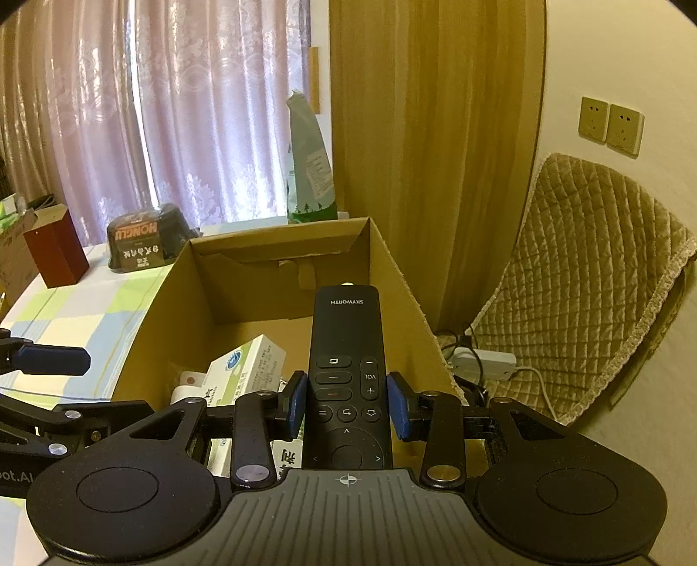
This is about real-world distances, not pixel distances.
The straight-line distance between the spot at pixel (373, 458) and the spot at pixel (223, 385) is 135 millimeters.
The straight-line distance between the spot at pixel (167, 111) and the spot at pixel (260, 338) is 1479 millimeters.
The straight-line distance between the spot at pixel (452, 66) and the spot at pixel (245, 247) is 566 millimeters.
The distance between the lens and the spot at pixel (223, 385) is 210 millimeters.
